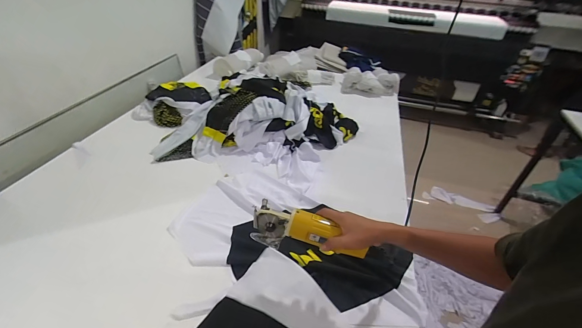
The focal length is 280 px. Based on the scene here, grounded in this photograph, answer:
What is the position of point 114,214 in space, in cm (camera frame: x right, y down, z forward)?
(-53.9, 15.3, 86.3)

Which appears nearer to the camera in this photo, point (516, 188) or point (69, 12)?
point (69, 12)

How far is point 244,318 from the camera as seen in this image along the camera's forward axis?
1.969 feet

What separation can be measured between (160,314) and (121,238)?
0.954 ft

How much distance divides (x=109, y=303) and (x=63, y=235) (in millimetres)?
300

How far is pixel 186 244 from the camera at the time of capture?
75.3cm

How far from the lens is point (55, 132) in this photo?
1152mm

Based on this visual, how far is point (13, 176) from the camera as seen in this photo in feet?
3.275

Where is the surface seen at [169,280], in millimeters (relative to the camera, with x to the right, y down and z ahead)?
(-290, 278, 673)

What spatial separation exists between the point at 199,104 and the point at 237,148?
32.8 cm

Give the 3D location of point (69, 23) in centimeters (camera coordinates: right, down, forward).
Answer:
(-118.4, -74.9, 151.1)

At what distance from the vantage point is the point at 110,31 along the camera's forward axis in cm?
162.3

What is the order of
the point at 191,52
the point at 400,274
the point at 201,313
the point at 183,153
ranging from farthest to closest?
the point at 191,52
the point at 183,153
the point at 400,274
the point at 201,313

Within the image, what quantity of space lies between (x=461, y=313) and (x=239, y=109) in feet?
5.203

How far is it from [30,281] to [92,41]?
1432mm

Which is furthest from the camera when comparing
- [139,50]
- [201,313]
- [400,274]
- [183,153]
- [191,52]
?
[191,52]

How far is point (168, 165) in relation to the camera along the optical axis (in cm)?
100.1

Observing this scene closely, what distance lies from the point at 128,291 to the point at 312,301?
427mm

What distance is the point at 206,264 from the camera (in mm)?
706

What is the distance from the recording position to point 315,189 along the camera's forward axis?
3.075 feet

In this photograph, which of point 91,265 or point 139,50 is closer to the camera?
point 91,265

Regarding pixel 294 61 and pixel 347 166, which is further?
pixel 294 61

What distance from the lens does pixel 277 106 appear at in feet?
3.593
